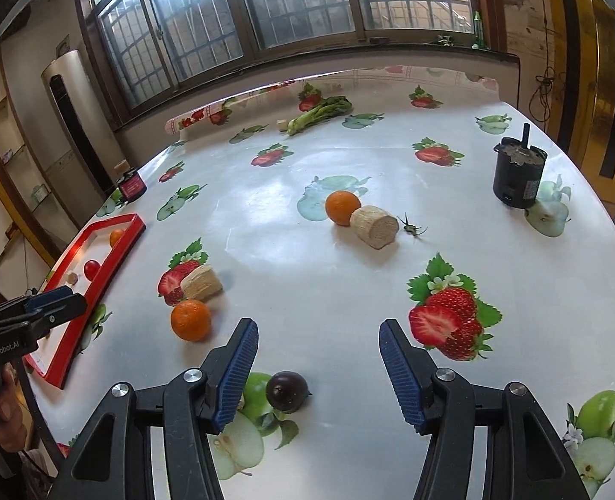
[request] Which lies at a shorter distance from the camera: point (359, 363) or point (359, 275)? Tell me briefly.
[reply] Should be point (359, 363).
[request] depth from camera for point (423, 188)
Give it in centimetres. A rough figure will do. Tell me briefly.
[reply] Roughly 28cm.
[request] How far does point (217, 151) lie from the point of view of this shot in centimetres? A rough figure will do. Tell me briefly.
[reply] Approximately 53cm.
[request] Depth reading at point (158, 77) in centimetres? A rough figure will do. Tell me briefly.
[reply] 151cm, roughly.
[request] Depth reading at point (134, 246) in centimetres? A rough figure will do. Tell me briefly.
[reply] 35cm, roughly.
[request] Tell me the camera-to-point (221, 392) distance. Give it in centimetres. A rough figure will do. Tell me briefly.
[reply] The depth is 7cm.
